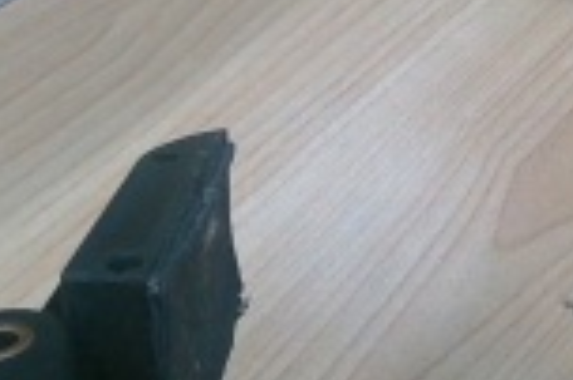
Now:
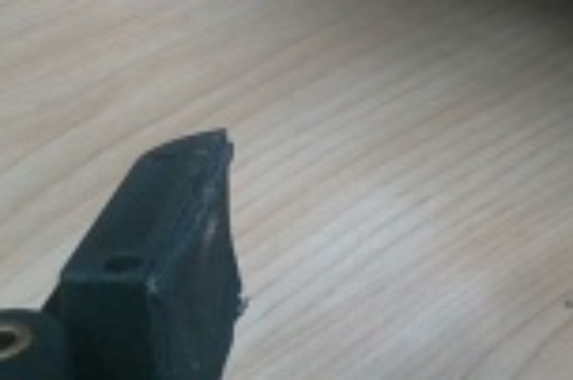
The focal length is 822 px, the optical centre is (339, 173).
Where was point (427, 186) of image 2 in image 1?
out of view
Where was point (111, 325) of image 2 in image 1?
on the gripper
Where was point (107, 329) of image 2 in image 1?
on the gripper
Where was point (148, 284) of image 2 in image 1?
on the gripper
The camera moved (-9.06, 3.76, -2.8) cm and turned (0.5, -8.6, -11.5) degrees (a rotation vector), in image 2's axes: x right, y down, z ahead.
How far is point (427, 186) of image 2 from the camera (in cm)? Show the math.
Match in image 1: out of view, so can't triangulate
Estimated depth ≈ 20.3 cm
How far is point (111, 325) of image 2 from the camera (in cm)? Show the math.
Match in image 1: it moves with the camera, so can't triangulate
Estimated depth ≈ 7.4 cm
